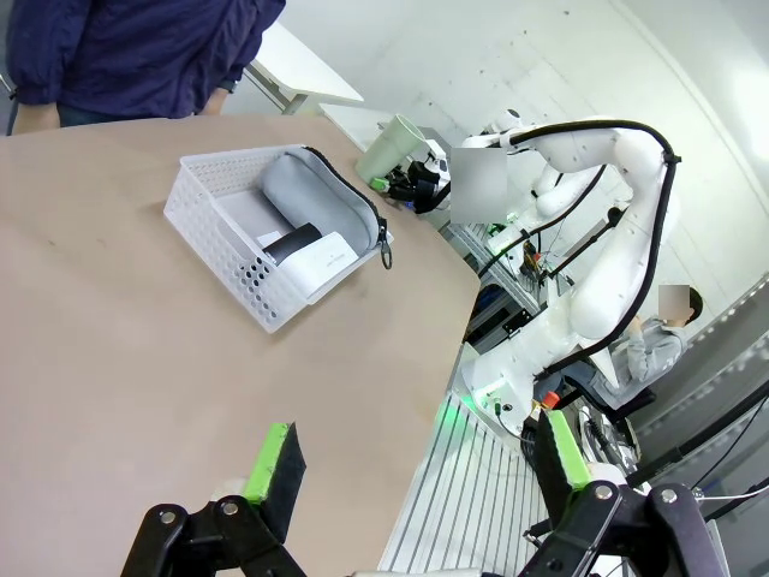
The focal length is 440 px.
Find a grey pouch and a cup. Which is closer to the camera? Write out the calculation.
Grey pouch: pixel (300, 183), depth ≈ 61.1 cm
Cup: pixel (401, 137), depth ≈ 90.5 cm
Depths: 61.1 < 90.5
Answer: grey pouch
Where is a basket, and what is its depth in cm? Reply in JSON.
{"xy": [218, 207], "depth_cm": 41.7}
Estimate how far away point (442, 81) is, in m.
2.76
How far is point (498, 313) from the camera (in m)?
2.17
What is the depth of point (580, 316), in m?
0.80
